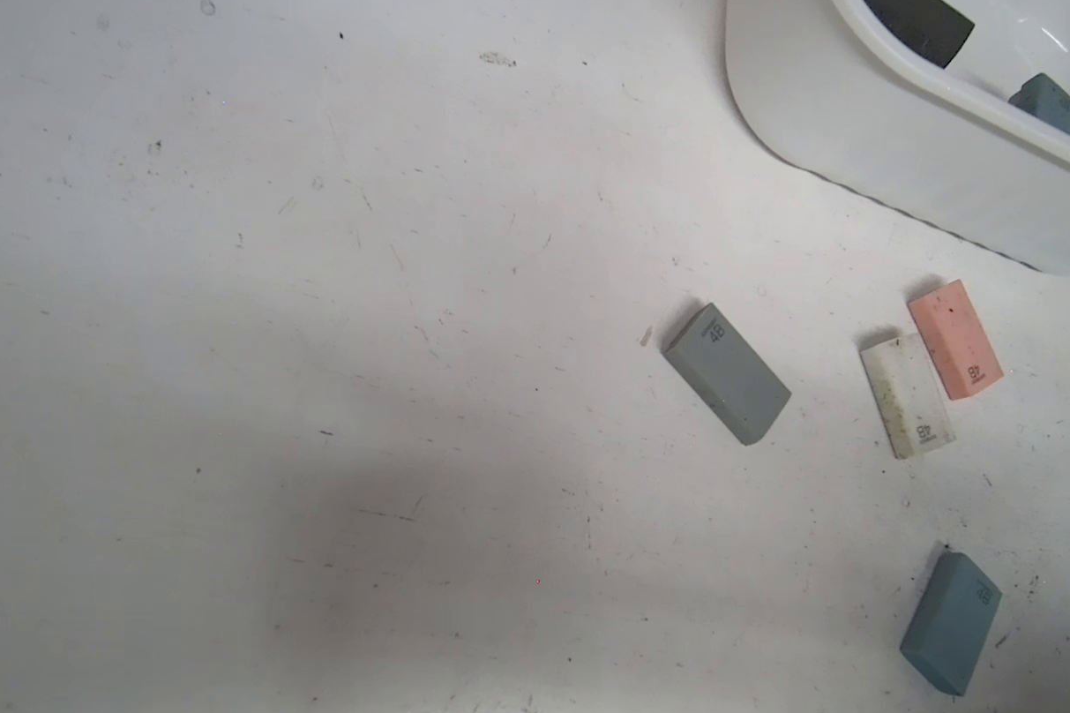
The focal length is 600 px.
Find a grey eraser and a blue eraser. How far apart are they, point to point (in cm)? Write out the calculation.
Grey eraser: pixel (709, 353), depth: about 20.9 cm
Blue eraser: pixel (962, 599), depth: about 22.6 cm
Difference in the image plane: about 13.2 cm
Depth difference = 22.6 - 20.9 = 1.7 cm
Straight-line distance = sqrt(difference in the image plane^2 + depth difference^2) = sqrt(13.2^2 + 1.7^2) = 13.3 cm
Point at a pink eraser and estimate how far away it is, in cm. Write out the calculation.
Position in the image: (945, 312)
Opposite edges: (933, 291), (979, 391)
Apparent size = sqrt((979 - 933)^2 + (391 - 291)^2) = 110 px
Actual size: about 4.4 cm
Distance from the camera = focal length * actual size / apparent size = 600 * 4.4 / 110 = 24.0 cm
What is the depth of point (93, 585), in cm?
14.9
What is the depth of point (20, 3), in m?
0.17
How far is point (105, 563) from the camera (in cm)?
15.1
